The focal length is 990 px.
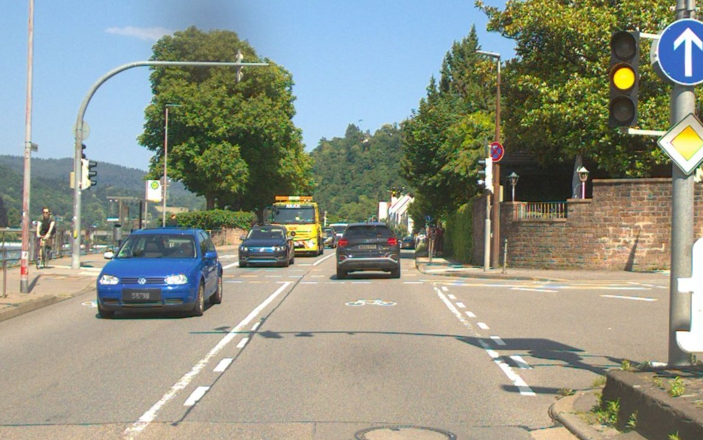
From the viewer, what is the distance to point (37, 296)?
1837 cm

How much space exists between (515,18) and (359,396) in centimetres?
2625

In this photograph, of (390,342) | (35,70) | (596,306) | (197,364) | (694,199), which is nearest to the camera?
(197,364)

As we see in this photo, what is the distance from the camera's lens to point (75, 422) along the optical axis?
7.80 m

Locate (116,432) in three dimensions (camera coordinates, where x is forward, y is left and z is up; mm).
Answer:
(7311, 1717, -1482)

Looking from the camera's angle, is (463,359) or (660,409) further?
(463,359)

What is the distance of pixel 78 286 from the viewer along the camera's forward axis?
2243 cm

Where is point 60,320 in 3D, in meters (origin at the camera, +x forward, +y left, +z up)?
(15.50, 4.49, -1.48)

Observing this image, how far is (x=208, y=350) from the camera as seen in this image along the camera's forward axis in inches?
469

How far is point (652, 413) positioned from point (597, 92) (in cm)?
2365

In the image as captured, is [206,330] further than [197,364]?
Yes

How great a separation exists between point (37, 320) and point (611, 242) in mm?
17784

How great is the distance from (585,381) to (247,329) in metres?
5.86

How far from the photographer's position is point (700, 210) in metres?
27.3

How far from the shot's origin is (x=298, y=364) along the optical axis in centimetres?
1082

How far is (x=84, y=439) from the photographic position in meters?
7.23

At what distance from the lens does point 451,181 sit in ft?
151

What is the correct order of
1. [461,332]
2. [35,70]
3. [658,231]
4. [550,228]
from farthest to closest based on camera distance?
[550,228]
[658,231]
[35,70]
[461,332]

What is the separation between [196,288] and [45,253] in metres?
15.7

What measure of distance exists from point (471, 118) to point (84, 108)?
1976cm

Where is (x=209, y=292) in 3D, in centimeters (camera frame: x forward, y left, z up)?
(1755, 249, -122)

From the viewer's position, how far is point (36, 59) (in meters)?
20.6

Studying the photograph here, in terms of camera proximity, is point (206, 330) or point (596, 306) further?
point (596, 306)
